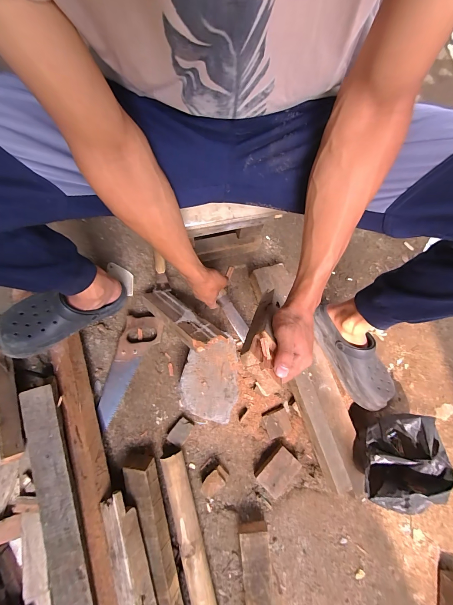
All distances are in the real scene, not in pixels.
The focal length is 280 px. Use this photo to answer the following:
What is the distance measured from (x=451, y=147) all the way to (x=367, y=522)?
0.751 metres

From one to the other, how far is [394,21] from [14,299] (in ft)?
2.804

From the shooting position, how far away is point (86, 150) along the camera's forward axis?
0.275 metres

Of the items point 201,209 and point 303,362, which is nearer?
point 303,362

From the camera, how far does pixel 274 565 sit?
0.605 metres

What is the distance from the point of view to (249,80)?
0.270 m

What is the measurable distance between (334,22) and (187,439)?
72.1 cm

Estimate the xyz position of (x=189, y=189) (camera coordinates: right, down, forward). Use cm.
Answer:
(-5.5, -16.9, 41.2)

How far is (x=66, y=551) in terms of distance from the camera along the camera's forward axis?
0.524 m

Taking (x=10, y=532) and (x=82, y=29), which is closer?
(x=82, y=29)

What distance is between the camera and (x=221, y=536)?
61.3 cm

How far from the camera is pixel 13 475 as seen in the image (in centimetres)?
58.6

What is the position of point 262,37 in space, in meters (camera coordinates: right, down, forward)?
(0.029, -0.216, 0.225)

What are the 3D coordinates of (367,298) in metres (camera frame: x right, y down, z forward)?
(0.269, -0.007, 0.528)

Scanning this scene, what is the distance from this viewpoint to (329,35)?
0.230 metres

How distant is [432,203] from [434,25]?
16.1 cm

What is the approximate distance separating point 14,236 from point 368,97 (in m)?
0.439

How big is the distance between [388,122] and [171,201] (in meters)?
0.262

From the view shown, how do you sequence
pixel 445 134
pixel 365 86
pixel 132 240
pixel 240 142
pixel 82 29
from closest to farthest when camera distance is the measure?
pixel 82 29
pixel 365 86
pixel 445 134
pixel 240 142
pixel 132 240

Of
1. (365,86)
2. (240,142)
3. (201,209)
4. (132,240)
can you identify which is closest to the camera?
(365,86)

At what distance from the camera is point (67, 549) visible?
20.68 inches

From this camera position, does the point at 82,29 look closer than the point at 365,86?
Yes

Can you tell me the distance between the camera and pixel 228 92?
274 millimetres
